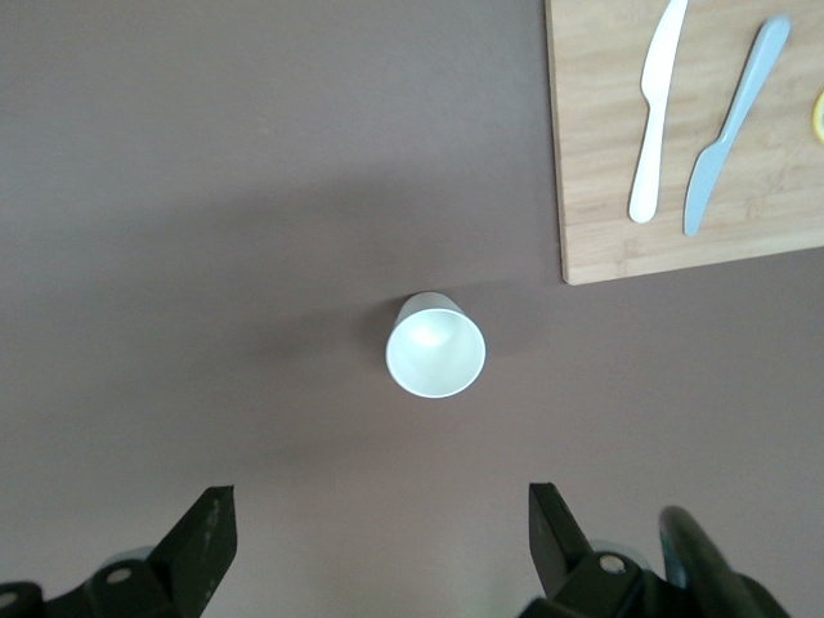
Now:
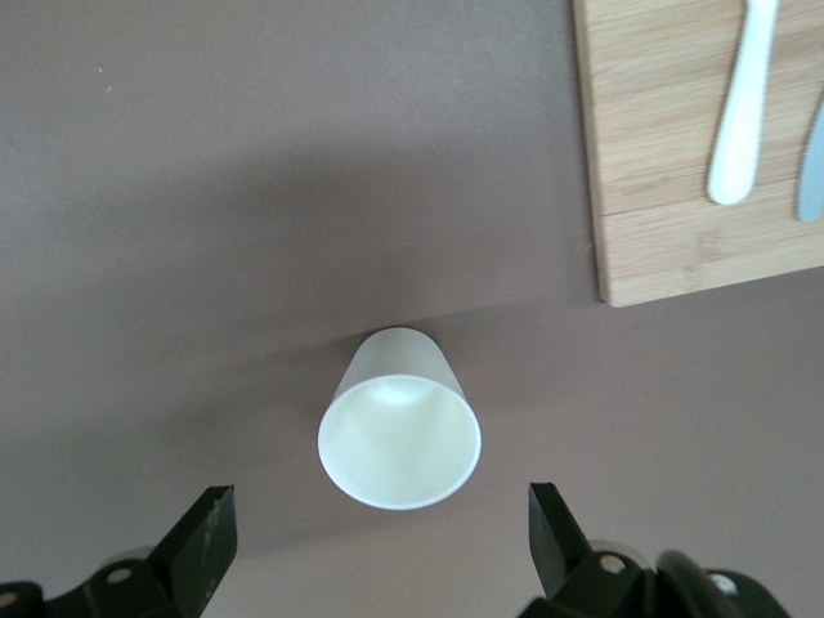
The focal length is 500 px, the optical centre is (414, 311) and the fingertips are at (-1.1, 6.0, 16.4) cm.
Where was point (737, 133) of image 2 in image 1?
[645, 179]
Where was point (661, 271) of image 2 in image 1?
[601, 262]
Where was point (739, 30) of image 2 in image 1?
[646, 120]
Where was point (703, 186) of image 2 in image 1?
[627, 210]
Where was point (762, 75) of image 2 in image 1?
[659, 145]
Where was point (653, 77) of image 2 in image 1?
[596, 144]
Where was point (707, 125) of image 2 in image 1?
[629, 174]
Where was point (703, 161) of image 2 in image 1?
[627, 195]
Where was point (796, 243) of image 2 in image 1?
[684, 250]
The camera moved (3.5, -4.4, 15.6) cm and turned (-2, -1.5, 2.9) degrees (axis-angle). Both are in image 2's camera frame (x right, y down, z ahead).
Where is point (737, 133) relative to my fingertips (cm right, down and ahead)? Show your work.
Match in image 1: (645, 179)
Lens distortion: small
Without the rotation = (645, 179) rotated by (2, 1.5, -2.9) degrees = (656, 146)
Parallax in x = 656 - 737 = -81 px
Pixels from centre = 656 - 414 = 242 px
Depth = (focal length · move right - pixels from centre · move ahead) / parallax = (500 · 3.5 - 242 · 15.6) / (-81) = (1750 - 3775.2) / (-81) = -2025.2 / (-81) = 25.0 cm
Right of the camera ≈ 16.3 cm
Down from the camera ≈ -9.1 cm
Offset = (right, down, depth) - fingertips = (16.3, -9.1, 25.0) - (-1.1, 6.0, 16.4) = (17.4, -15.1, 8.6) cm
Is that point where the fingertips would close? no
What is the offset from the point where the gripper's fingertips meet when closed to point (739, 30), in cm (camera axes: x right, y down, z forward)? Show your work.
Match in image 1: (646, 120)
Lens distortion: small
Without the rotation = (646, 120) rotated by (2, 1.5, -2.9) degrees = (655, 85)
Parallax in x = 655 - 739 = -84 px
Pixels from centre = 655 - 414 = 241 px
Depth = (focal length · move right - pixels from centre · move ahead) / parallax = (500 · 3.5 - 241 · 15.6) / (-84) = (1750 - 3759.6) / (-84) = -2009.6 / (-84) = 23.9 cm
Right of the camera ≈ 15.7 cm
Down from the camera ≈ -13.6 cm
Offset = (right, down, depth) - fingertips = (15.7, -13.6, 23.9) - (-1.1, 6.0, 16.4) = (16.8, -19.6, 7.5) cm
Is that point where the fingertips would close? no
